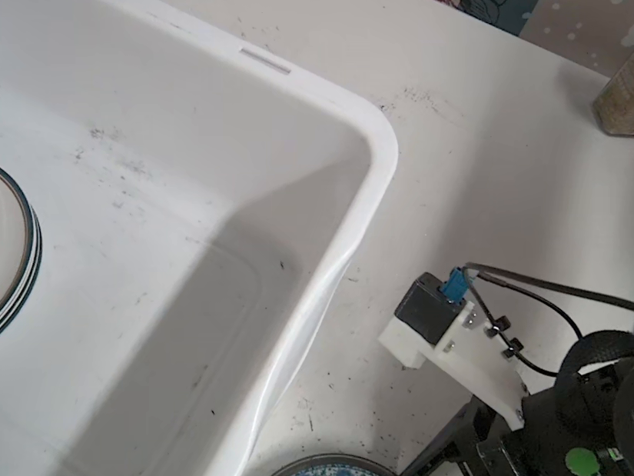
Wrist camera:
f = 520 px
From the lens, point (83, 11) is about 37 centimetres away.
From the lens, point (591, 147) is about 57 centimetres away.
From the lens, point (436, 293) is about 32 centimetres away.
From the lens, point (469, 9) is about 72 centimetres away.
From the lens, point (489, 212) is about 51 centimetres away.
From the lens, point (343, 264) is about 29 centimetres away.
